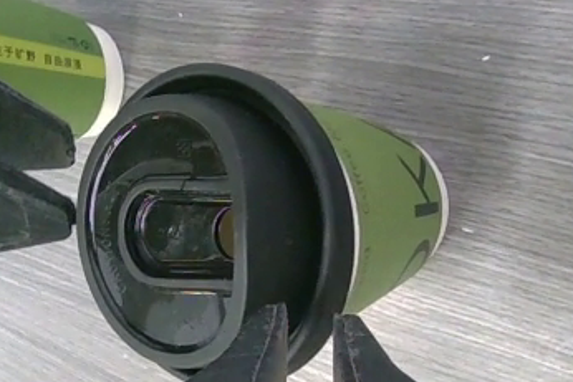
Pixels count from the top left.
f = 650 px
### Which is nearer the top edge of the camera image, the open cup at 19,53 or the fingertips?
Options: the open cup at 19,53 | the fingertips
the open cup at 19,53

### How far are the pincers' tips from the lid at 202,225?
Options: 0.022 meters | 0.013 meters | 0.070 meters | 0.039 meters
0.039 meters

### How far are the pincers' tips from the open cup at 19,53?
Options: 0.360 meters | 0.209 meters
0.209 meters

